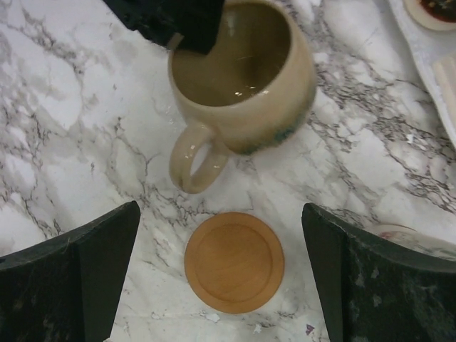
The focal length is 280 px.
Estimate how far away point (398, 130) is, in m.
0.26
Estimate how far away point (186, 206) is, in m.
0.27
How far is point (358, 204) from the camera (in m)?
0.25
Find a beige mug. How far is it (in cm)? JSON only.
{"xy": [230, 115], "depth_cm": 16.6}
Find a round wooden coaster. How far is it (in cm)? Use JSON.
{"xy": [233, 252], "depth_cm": 25.3}
